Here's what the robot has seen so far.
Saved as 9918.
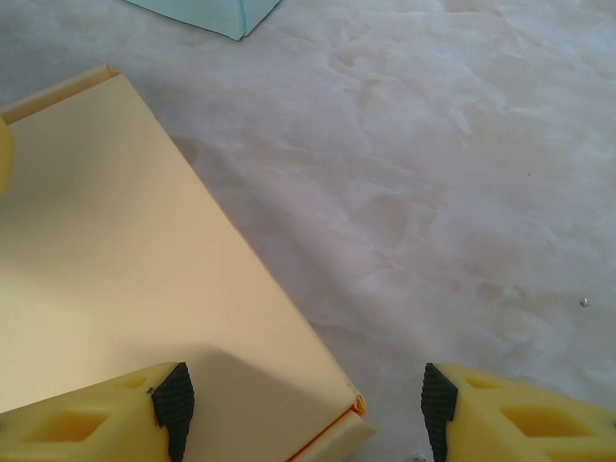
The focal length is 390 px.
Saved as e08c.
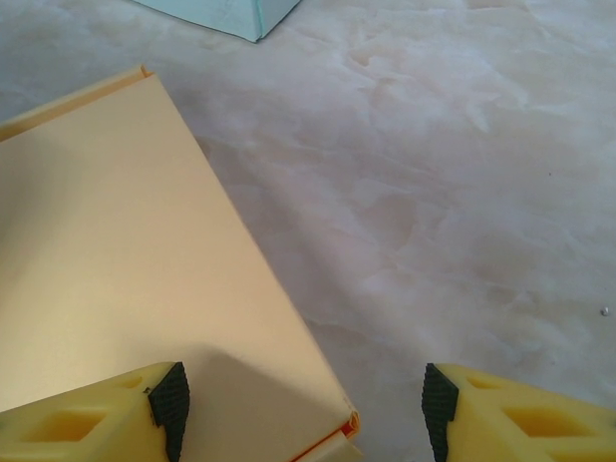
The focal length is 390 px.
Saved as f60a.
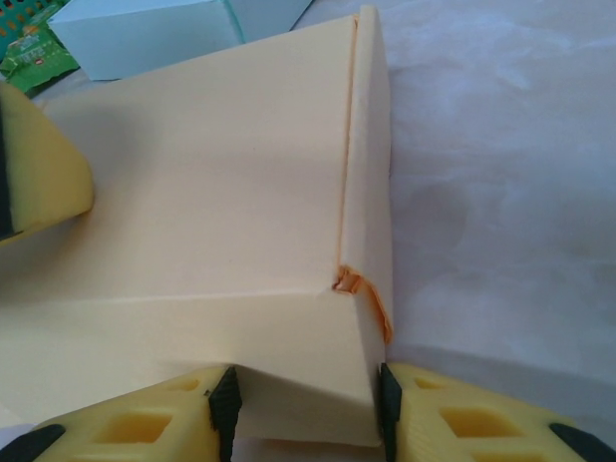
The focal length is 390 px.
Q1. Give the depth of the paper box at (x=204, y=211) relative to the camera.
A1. around 95 mm

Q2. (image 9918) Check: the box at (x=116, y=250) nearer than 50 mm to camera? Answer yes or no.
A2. no

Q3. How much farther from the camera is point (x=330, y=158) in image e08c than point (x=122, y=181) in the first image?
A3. 55 mm

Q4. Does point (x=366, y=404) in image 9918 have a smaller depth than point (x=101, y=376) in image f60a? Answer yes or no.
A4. no

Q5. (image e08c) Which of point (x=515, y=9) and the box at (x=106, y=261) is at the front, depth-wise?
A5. the box at (x=106, y=261)

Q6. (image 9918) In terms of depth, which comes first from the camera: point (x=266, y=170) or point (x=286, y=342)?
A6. point (x=286, y=342)

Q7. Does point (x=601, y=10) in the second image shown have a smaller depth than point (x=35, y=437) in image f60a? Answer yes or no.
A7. no

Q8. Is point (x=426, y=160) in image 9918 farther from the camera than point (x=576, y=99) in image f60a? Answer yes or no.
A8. yes

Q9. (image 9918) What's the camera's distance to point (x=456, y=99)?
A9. around 195 mm

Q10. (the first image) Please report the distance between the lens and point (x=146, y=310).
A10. around 103 mm

